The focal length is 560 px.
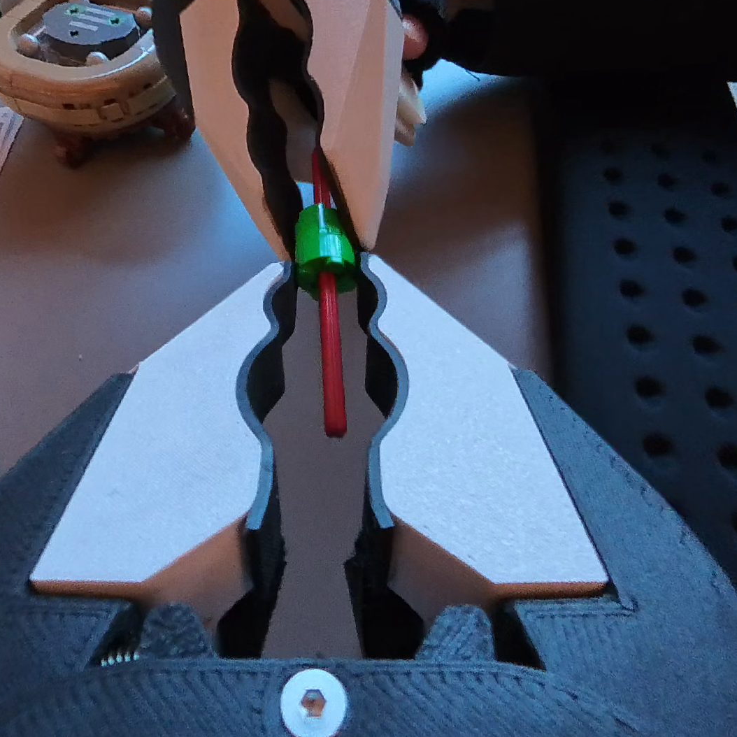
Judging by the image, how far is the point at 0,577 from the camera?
2.54 inches

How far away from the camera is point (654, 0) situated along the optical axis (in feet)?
0.828

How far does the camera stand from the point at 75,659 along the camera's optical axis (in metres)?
0.058

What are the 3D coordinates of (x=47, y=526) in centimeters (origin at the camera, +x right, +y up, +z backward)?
(-4.0, -1.9, -7.0)

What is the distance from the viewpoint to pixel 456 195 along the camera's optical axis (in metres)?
0.277

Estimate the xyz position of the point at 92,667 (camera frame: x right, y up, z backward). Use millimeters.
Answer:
(-28, -30, -58)

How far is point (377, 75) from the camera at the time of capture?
5.47 inches

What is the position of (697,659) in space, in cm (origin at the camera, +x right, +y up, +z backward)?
(3.3, -2.9, -6.3)

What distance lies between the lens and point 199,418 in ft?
0.281

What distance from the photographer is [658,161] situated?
0.860 feet

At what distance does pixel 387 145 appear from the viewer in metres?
0.144

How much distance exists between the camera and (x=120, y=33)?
0.802 feet
